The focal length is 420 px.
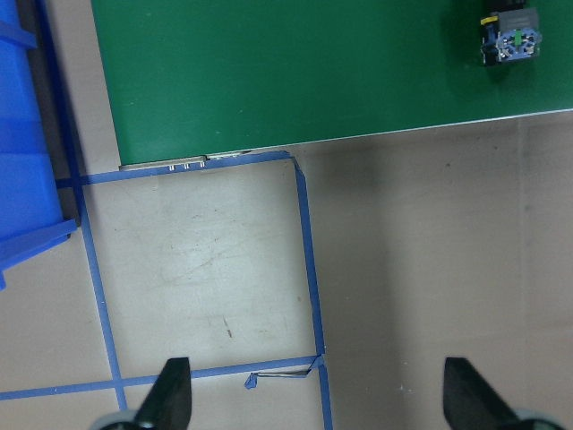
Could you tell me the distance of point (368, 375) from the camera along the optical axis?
1.610 ft

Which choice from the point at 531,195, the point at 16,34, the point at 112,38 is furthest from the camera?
the point at 531,195

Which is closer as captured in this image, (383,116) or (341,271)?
(383,116)

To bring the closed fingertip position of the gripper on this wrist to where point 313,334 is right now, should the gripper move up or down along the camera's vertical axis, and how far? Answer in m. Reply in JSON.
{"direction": "down", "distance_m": 0.079}

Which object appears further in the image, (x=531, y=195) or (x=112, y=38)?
(x=531, y=195)

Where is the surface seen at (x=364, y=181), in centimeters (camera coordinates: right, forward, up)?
(8.3, 45.2, 3.8)

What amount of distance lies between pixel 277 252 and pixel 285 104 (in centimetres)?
16.8

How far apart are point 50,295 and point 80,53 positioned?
0.265 m

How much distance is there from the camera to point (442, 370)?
0.491 metres

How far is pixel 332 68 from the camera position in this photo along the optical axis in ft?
1.201

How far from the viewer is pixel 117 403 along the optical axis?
491mm

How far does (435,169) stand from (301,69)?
0.189 metres

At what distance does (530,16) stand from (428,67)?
3.50 inches

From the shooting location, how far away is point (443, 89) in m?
0.371

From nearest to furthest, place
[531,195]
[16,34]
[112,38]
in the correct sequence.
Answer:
[112,38]
[16,34]
[531,195]

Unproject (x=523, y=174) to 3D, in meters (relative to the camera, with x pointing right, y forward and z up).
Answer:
(0.257, 0.454, 0.046)

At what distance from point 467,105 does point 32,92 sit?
42.3 cm

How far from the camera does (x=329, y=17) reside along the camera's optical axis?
1.180ft

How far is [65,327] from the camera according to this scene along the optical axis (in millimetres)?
474

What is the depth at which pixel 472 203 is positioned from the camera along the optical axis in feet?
1.504

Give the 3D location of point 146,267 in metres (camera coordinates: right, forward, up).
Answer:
(-0.159, 0.464, -0.057)

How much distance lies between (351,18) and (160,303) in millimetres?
354

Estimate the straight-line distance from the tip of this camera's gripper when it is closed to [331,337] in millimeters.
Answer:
334

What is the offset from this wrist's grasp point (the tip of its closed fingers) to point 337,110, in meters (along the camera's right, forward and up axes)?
(0.031, 0.211, 0.152)

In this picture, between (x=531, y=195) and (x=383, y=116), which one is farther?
(x=531, y=195)

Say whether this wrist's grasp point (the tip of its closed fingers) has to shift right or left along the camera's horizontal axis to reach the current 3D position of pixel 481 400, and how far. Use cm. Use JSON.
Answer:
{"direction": "right", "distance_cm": 4.2}

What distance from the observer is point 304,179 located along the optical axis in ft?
1.478
